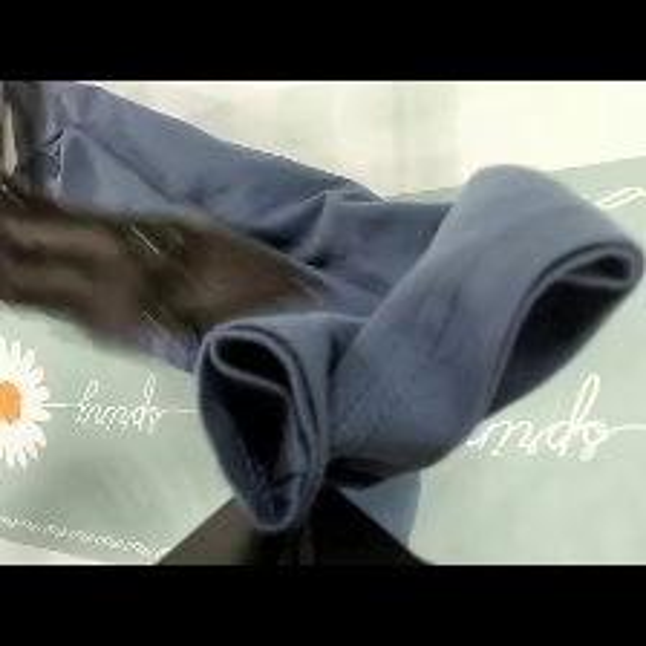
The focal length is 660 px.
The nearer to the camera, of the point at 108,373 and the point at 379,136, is the point at 379,136.
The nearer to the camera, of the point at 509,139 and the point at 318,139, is the point at 509,139.
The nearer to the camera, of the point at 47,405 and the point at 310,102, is the point at 310,102.
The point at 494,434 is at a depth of 37.5 cm.
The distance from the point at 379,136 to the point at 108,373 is 28.2 cm.
